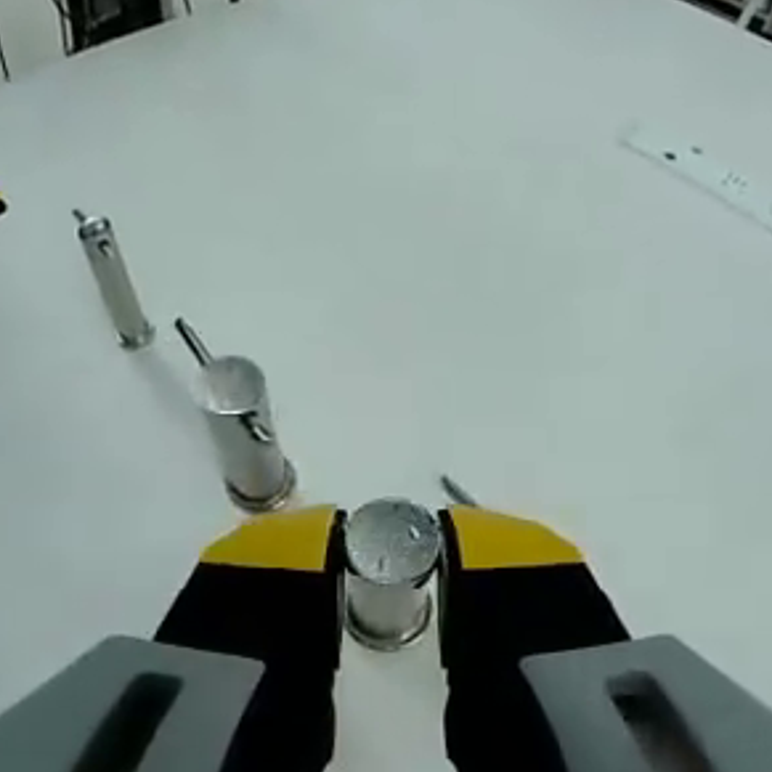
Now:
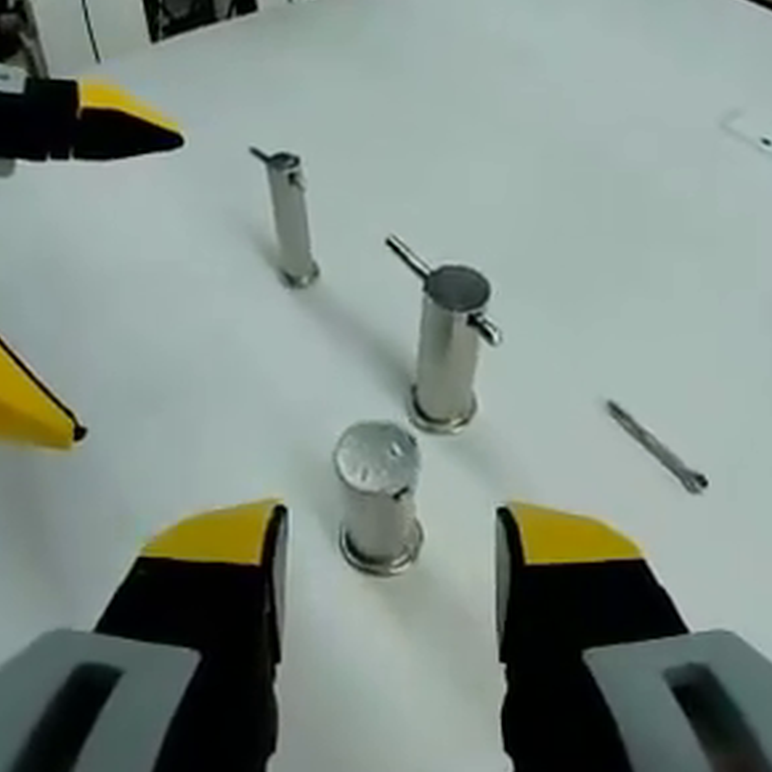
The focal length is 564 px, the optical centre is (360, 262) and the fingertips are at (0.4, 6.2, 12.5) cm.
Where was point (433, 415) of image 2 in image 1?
[251, 494]
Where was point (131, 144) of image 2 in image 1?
out of view
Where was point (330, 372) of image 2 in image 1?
[162, 439]
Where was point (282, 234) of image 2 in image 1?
[106, 298]
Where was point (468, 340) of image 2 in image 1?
[244, 436]
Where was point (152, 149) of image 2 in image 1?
out of view
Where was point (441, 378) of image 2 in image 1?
[244, 464]
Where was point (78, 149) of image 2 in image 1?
out of view
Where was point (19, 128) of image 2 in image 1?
out of view
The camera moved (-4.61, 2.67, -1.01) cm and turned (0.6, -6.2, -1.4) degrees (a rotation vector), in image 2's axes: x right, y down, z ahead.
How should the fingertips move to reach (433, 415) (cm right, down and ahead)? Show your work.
Match in image 1: (251, 494)
Lens distortion: too large to triangulate
Depth: about 19.3 cm
Right of the camera: about 2.6 cm
Down from the camera: about 5.4 cm
From the fingertips = (right, down, depth) - fingertips = (2.6, 5.4, 19.3) - (0.4, 6.2, 12.5) = (2.2, -0.8, 6.8) cm
Between the fingers? no
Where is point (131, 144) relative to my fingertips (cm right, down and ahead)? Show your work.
Match in image 1: out of view, so can't triangulate
Depth: about 20.8 cm
Right of the camera: about -9.1 cm
Down from the camera: about -4.7 cm
From the fingertips = (right, down, depth) - fingertips = (-9.1, -4.7, 20.8) - (0.4, 6.2, 12.5) = (-9.5, -10.9, 8.3) cm
Between the fingers? no
